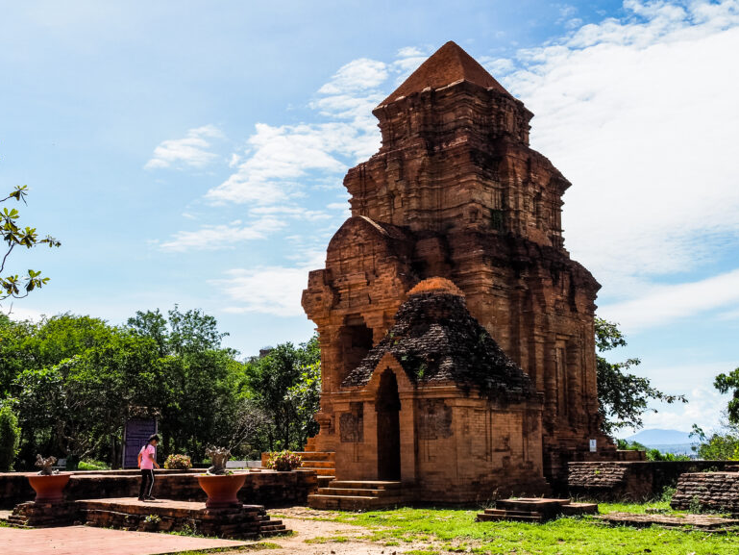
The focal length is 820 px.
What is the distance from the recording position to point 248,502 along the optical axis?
19.0 meters

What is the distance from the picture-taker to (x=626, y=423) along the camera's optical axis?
38.7m

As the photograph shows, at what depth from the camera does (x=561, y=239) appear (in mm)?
28582

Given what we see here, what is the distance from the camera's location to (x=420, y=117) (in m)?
26.8

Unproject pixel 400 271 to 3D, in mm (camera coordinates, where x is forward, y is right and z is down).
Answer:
(23706, 890, -167)

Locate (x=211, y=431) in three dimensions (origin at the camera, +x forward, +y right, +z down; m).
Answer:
(41.76, -8.02, 7.83)

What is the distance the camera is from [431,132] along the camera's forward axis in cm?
2680

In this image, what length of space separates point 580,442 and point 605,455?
2.74ft

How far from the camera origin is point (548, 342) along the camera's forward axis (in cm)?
2536

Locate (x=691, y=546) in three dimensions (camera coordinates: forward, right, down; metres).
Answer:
(10.99, 4.31, 3.60)

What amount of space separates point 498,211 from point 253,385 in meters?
27.3

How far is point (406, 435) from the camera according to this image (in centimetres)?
1835

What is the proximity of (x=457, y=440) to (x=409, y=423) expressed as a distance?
46.6 inches

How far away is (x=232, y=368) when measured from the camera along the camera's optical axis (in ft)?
158

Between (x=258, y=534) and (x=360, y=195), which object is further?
(x=360, y=195)

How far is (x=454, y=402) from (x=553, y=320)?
8.70 metres

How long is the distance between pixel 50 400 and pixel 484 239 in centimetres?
2299

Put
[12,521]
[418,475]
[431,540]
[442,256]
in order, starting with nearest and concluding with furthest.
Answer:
[431,540]
[12,521]
[418,475]
[442,256]

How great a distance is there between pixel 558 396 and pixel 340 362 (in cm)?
688

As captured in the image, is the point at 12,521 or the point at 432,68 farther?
the point at 432,68

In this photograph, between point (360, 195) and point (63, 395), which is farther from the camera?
point (63, 395)

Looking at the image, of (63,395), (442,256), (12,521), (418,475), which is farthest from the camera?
(63,395)

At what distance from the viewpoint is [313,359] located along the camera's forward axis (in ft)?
158
